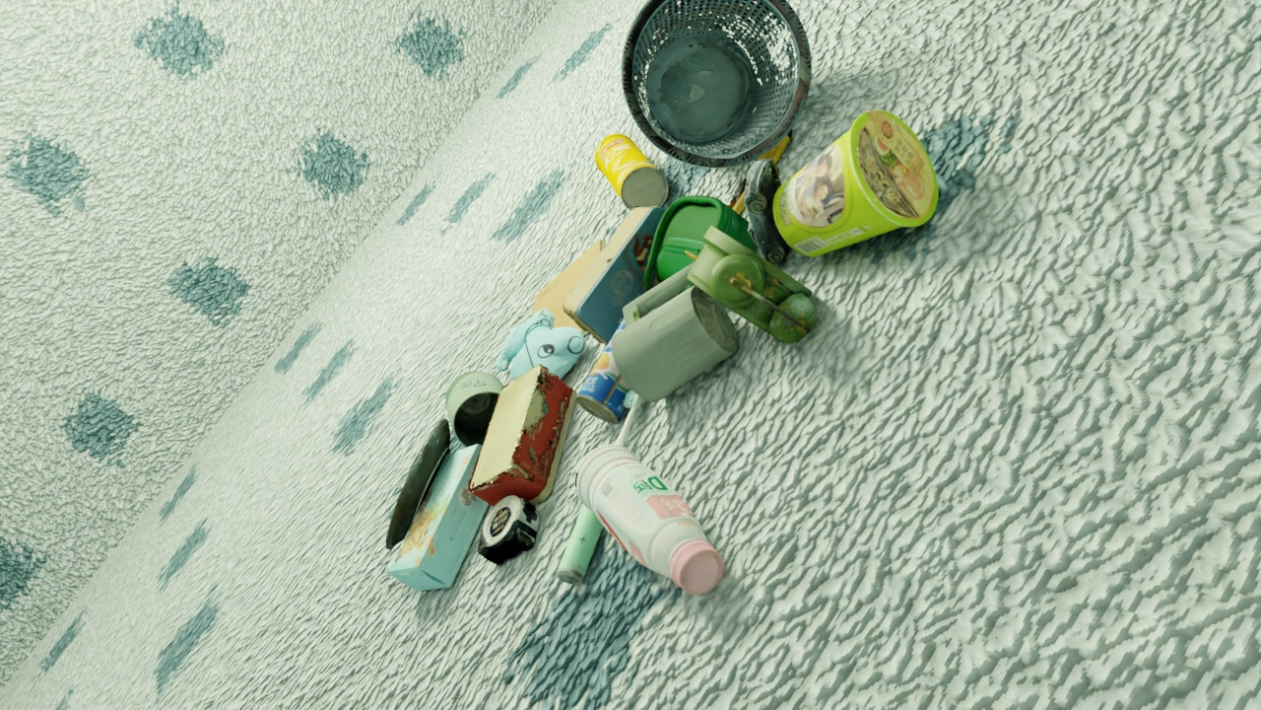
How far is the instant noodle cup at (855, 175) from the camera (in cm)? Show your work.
Endpoints: (772, 207), (930, 160)
Physical span ≈ 15.4 cm
Apparent span = √((930 - 772)² + (207 - 160)²) = 165 px
Focal length ≈ 900 px
Distance = focal length × physical span / apparent span = 900 × 15.4 / 165 = 84.0 cm
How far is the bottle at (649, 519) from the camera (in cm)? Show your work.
Endpoints: (586, 455), (716, 585)
Physical span ≈ 15.9 cm
Apparent span = √((716 - 586)² + (585 - 455)²) = 184 px
Distance = focal length × physical span / apparent span = 900 × 15.9 / 184 = 77.8 cm
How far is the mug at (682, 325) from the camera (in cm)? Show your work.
Endpoints: (620, 376), (726, 309)
Physical span ≈ 12.9 cm
Apparent span = √((726 - 620)² + (376 - 309)²) = 125 px
Distance = focal length × physical span / apparent span = 900 × 12.9 / 125 = 92.9 cm
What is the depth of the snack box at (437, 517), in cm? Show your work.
Endpoints: (480, 447), (410, 587)
Physical span ≈ 18.8 cm
Apparent span = √((480 - 410)² + (587 - 447)²) = 157 px
Distance = focal length × physical span / apparent span = 900 × 18.8 / 157 = 107.8 cm
